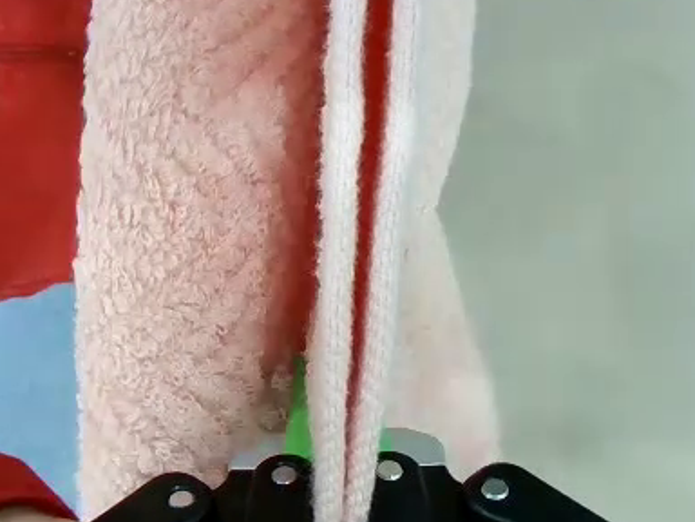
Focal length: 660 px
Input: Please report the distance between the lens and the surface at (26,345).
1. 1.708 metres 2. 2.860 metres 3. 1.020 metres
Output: 1
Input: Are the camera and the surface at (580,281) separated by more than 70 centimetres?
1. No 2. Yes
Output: 1
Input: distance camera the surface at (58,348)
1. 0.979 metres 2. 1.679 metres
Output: 2
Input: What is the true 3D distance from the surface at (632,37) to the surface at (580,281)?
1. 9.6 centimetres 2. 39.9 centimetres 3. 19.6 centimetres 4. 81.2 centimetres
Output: 3
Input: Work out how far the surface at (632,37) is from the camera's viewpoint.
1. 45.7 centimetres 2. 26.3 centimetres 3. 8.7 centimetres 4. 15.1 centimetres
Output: 1
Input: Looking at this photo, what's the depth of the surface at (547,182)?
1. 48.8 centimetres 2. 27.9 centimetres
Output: 1
